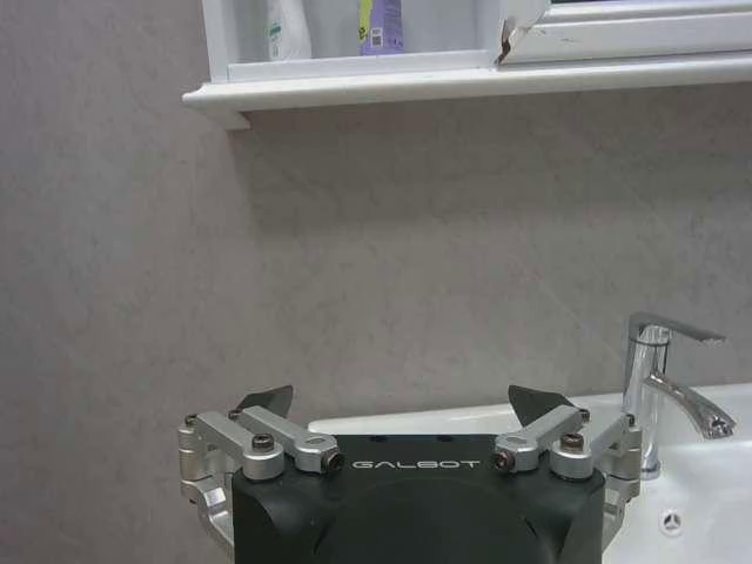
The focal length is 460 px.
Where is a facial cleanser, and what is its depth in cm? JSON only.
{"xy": [287, 29], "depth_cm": 45.9}
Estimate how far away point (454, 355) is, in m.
0.597
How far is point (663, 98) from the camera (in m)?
0.551
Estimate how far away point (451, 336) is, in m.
0.593
